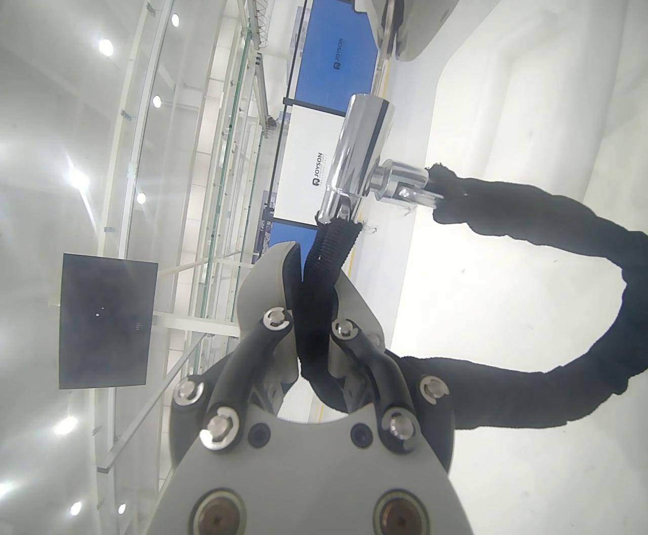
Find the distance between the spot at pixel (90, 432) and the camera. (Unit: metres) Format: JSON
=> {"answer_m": 4.17}
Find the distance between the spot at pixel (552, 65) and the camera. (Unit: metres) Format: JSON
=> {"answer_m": 0.26}
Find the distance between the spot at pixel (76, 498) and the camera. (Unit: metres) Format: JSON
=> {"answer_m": 3.79}
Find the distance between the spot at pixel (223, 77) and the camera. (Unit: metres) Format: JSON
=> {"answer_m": 5.36}
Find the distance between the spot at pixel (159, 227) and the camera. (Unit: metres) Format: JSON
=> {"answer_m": 4.72}
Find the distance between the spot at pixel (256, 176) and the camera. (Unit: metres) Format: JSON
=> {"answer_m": 6.42}
